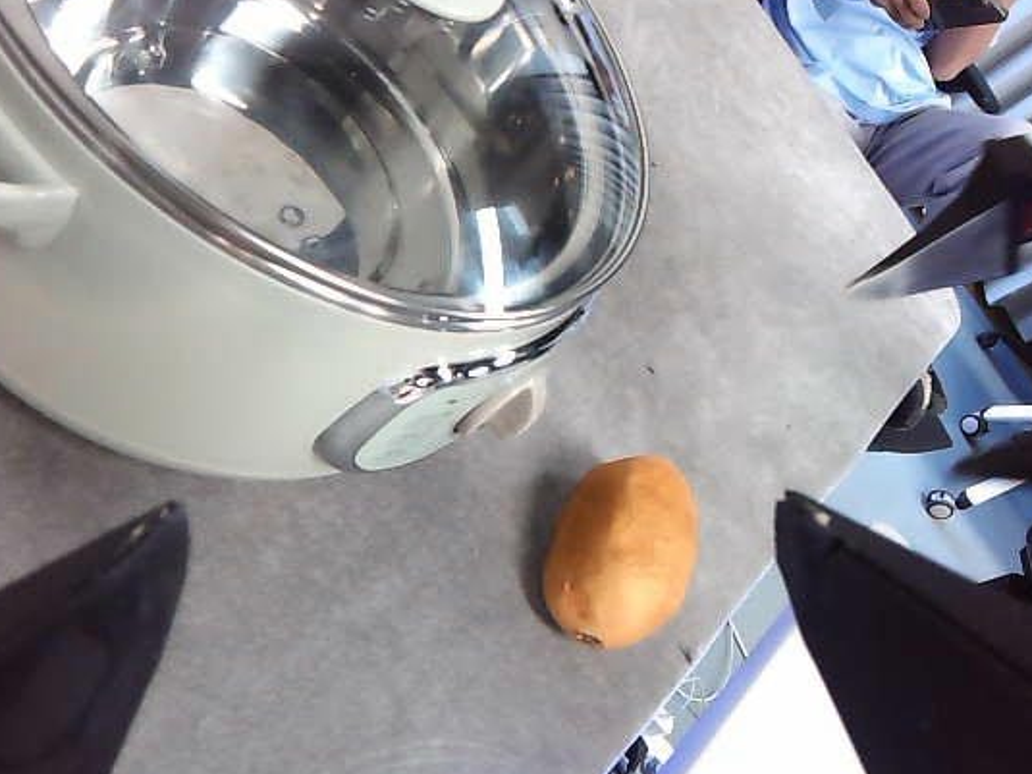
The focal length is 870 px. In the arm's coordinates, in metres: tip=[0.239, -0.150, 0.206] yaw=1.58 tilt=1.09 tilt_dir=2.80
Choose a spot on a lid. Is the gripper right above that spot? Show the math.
Lid: at (436, 172)
Spot straight below the gripper: (122, 762)
Error right in the image ~ 0.064 m
Error up in the image ~ 0.238 m
Image right, in the arm's axes = (cos(yaw), sin(yaw)) = (cos(1.58), sin(1.58)) = (-0.009, 1.000)
Image up, in the arm's axes = (-sin(yaw), cos(yaw)) = (-1.000, -0.009)
Move = error right * image right + error up * image up = 0.064 * (-0.009, 1.000) + 0.238 * (-1.000, -0.009) = (-0.239, 0.062) m
Target = tip + move = (0.239, -0.150) + (-0.239, 0.062) = (0.000, -0.088) m
Distance to move = sqrt((-0.239)**2 + 0.062**2) = 0.247 m
Lined up (within 0.02 m)? 0.247 >= 0.02, so no
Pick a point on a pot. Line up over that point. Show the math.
Pot: at (184, 85)
Spot straight below the gripper: (122, 762)
Error right in the image ~ -0.043 m (as if seen from straight overhead; perspective puts the point's pixel right of the landing spot)
Error up in the image ~ 0.269 m
Image right, in the arm's axes = (cos(yaw), sin(yaw)) = (cos(1.58), sin(1.58)) = (-0.009, 1.000)
Image up, in the arm's axes = (-sin(yaw), cos(yaw)) = (-1.000, -0.009)
Move = error right * image right + error up * image up = -0.043 * (-0.009, 1.000) + 0.269 * (-1.000, -0.009) = (-0.269, -0.045) m
Target = tip + move = (0.239, -0.150) + (-0.269, -0.045) = (-0.030, -0.195) m
Distance to move = sqrt((-0.269)**2 + (-0.045)**2) = 0.273 m
Lined up before the move (within 0.02 m)? 0.273 >= 0.02, so no
